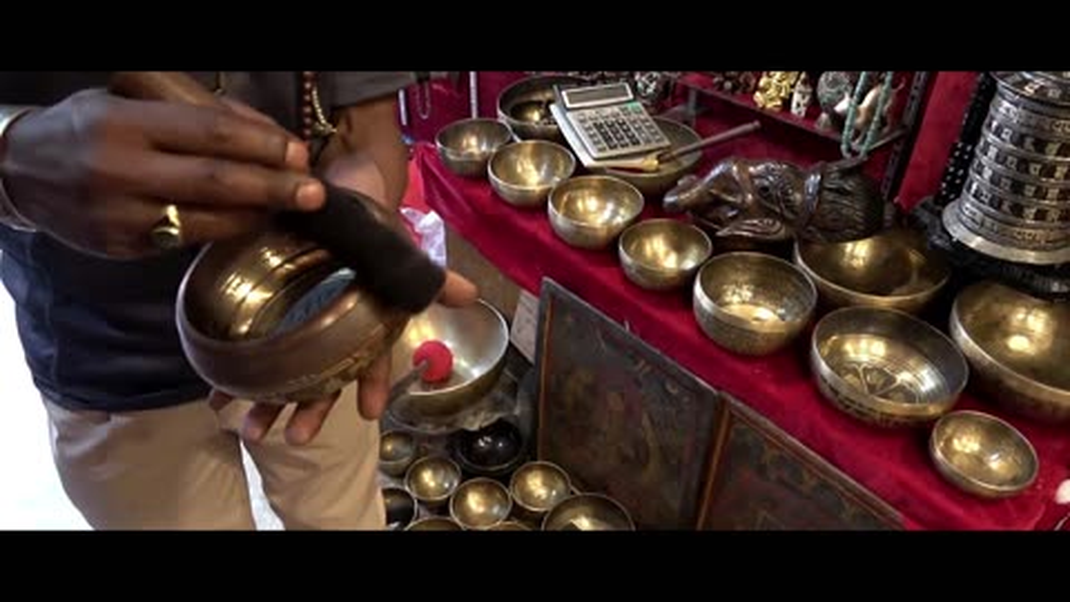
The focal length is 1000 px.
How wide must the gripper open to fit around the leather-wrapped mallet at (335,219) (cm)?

Just about 3.3cm.

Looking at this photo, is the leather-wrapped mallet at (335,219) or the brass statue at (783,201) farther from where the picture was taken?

The brass statue.

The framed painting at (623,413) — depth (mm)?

Approximately 1058mm.

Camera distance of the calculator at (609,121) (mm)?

About 1180mm from the camera.

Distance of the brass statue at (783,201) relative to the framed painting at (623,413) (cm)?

~27.7cm

